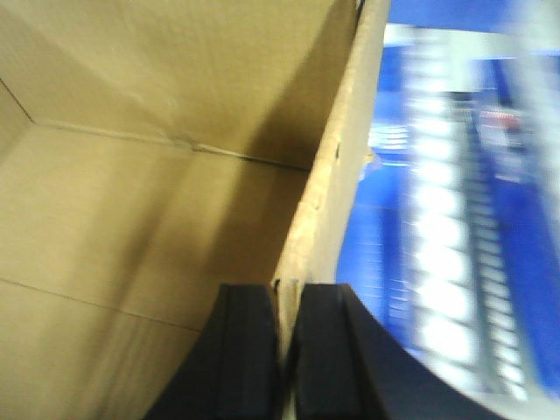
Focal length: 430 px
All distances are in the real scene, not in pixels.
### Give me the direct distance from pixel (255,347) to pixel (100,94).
33.8 cm.

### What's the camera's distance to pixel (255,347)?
8.5 cm.

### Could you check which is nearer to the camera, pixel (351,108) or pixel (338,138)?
Pixel (338,138).

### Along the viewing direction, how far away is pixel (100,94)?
36.7 cm.

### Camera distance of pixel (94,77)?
35.0 cm.

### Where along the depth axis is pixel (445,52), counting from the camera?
55.0 cm.

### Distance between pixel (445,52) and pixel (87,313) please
49.9 cm.

